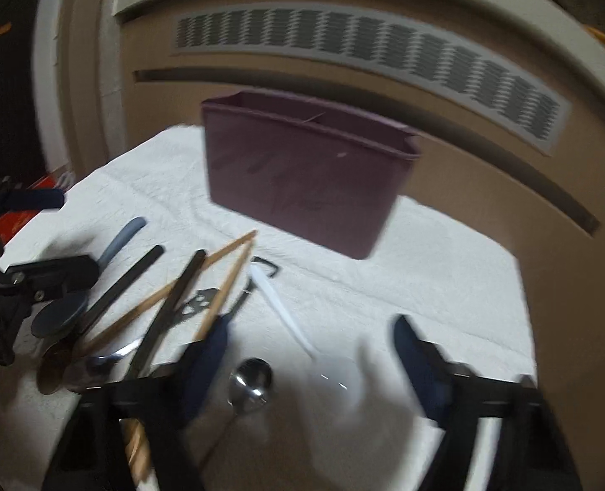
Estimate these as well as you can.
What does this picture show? Spoons, chopsticks and other utensils lie on a white cloth in front of a dark purple container, with dark gripper parts at the edges of the view.
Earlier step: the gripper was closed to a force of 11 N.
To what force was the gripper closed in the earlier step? The gripper was closed to 11 N.
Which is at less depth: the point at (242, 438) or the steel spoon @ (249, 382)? point at (242, 438)
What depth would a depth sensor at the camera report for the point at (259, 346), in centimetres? 15.7
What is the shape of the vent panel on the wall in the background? A long, narrow rectangle
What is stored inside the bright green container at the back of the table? The container at the back is dark purple, not bright green.
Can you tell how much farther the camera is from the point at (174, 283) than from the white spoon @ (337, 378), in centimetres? 3.0
